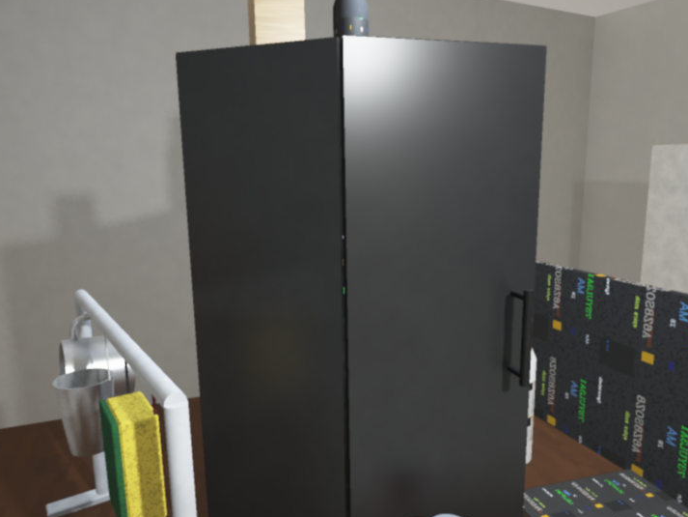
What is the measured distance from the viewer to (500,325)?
630 mm

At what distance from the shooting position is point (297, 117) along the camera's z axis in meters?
0.564

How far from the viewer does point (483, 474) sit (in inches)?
25.88

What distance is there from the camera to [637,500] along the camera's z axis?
0.796 m

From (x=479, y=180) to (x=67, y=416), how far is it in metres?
0.568

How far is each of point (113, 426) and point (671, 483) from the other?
1.104 metres

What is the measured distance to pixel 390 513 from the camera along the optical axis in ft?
2.064

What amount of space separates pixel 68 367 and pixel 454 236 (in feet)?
1.735

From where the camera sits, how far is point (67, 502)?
824mm

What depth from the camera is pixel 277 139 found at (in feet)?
1.885

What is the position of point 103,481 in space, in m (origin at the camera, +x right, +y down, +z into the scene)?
(-0.383, 0.355, 0.842)

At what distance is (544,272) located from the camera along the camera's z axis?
1373 mm

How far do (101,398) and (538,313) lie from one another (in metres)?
1.103

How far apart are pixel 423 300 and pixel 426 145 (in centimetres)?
16.9

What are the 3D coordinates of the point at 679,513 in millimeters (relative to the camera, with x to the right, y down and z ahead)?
(484, 367, 763)

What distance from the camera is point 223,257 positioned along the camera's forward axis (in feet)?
2.030

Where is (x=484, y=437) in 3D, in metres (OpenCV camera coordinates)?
(0.172, 0.218, 0.649)

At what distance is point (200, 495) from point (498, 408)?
511mm
